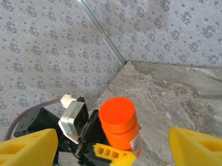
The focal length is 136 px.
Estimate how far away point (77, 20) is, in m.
0.75
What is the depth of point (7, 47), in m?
0.59
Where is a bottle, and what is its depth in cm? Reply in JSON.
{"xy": [119, 126], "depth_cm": 16.7}
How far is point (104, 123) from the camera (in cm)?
17.4
